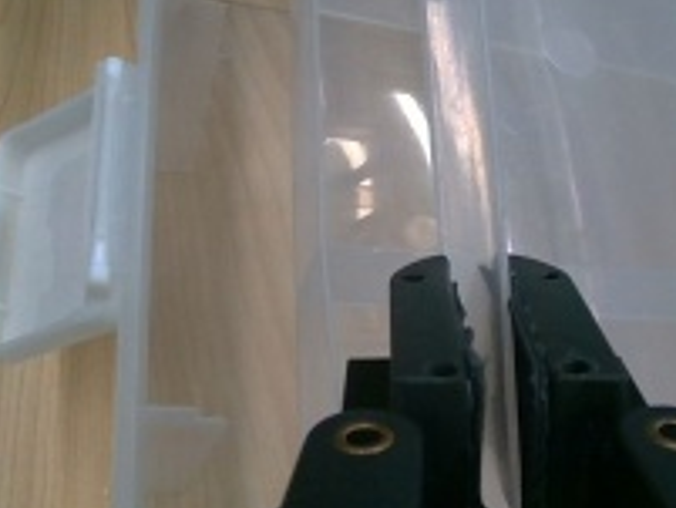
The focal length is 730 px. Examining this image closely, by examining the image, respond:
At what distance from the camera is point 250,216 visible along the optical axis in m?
0.292

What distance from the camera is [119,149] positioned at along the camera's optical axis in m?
0.179

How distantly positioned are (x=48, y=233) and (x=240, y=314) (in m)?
0.091

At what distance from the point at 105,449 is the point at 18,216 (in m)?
0.081

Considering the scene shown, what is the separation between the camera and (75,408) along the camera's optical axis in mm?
245

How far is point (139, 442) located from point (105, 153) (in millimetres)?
74

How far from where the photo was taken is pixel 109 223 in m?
0.172

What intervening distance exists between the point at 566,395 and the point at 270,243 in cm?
22.1

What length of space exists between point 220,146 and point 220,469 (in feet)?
0.419

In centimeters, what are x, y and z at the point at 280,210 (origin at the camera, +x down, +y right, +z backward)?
(-1.7, -2.2, -29.7)

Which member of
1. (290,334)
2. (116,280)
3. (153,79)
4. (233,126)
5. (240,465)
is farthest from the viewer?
(233,126)

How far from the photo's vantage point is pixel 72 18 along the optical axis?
0.309 meters

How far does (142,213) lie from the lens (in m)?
0.175

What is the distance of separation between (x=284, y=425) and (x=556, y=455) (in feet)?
0.635

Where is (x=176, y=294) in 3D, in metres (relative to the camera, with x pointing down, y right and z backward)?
(0.015, -0.057, -0.270)

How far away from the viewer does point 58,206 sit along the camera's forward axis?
197 mm

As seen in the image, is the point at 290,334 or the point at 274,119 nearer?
the point at 290,334

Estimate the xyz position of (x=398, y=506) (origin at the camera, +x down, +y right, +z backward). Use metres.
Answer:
(0.021, 0.005, -0.060)

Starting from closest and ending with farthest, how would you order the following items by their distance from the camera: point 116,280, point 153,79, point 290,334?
point 116,280, point 153,79, point 290,334

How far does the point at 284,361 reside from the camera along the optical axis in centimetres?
27.0

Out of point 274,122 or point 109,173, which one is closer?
point 109,173

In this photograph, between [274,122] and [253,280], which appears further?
[274,122]

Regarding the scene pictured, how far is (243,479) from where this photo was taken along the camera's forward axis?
0.248 metres
